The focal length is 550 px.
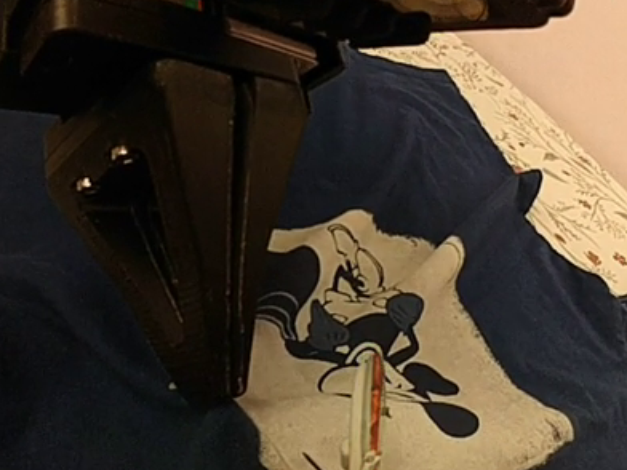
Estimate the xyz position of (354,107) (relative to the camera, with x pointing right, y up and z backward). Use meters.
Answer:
(0.031, 0.098, -0.413)

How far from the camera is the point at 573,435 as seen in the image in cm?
23.6

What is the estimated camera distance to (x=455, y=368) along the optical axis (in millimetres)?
247

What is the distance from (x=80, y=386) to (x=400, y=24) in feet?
0.517

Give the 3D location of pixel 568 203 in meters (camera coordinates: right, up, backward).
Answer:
(0.220, 0.027, -0.435)

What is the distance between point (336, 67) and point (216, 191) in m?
0.068

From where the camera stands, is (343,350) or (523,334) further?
(523,334)

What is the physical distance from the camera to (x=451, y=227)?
1.106 ft

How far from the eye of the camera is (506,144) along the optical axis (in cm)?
48.1

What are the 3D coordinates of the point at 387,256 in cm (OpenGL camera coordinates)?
(4.0, -1.2, -29.2)

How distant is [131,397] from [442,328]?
6.02 inches

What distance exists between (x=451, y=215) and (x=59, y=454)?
27.2cm

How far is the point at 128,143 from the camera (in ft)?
0.388

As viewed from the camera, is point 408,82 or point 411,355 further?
point 408,82

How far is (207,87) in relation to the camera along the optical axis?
114 mm

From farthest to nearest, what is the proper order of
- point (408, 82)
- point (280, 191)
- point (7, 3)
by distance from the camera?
point (408, 82) > point (280, 191) > point (7, 3)

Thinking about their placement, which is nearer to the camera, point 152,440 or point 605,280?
point 152,440

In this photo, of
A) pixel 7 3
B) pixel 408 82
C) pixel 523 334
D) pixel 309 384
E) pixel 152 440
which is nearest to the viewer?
pixel 7 3

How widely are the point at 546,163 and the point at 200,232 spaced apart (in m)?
0.444

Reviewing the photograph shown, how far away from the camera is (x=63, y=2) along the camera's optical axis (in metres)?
0.092

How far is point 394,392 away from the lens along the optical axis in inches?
8.82

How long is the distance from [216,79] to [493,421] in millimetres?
194

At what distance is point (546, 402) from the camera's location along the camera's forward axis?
247mm
